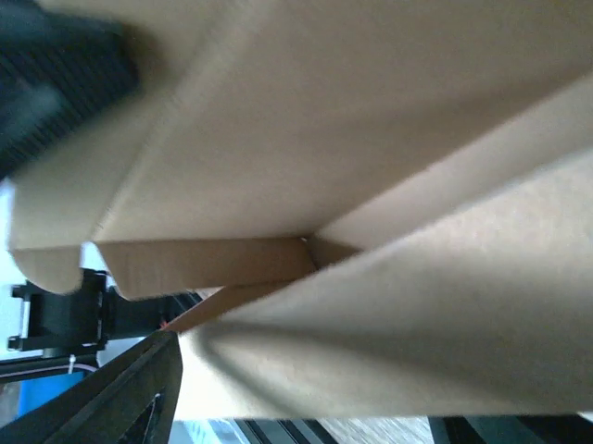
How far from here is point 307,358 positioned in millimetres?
79

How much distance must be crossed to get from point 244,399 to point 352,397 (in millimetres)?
37

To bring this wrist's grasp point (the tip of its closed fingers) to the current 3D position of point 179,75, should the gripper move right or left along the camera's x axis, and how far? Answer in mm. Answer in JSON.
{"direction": "left", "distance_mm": 28}

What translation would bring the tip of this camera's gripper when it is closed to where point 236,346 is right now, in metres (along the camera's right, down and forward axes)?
(-0.017, -0.002, -0.001)

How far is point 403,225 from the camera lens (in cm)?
19.6

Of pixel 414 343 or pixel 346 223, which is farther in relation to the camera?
pixel 346 223

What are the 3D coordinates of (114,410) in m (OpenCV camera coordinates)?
(-0.033, 0.034, 0.065)

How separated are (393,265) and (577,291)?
0.025 metres

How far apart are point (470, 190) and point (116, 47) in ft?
0.513

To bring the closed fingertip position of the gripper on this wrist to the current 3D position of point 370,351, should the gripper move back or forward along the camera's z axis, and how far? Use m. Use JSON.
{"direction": "back", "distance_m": 0.027}

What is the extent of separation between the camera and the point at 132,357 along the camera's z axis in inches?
2.99

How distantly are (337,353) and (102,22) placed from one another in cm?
7.8

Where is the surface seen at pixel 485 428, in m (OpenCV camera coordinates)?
(0.035, 0.038, 0.065)

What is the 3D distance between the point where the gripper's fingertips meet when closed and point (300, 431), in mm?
191

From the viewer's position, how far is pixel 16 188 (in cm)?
10.5

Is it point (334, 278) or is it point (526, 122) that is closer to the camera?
point (334, 278)

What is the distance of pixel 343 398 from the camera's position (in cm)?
7.5

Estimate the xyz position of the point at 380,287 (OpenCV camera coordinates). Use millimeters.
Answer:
(15, 12, 64)

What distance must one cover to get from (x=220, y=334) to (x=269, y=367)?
1.8 centimetres

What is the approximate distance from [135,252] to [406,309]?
0.141 metres

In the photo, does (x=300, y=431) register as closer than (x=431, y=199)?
No

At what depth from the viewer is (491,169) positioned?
6.41 inches

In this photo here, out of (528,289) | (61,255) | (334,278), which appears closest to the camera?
(528,289)

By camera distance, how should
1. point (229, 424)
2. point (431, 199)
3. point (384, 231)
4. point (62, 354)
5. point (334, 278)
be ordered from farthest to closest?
1. point (62, 354)
2. point (229, 424)
3. point (384, 231)
4. point (431, 199)
5. point (334, 278)

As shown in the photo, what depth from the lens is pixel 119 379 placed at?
0.068 meters

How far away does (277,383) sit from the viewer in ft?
0.286

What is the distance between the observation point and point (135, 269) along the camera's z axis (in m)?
0.168
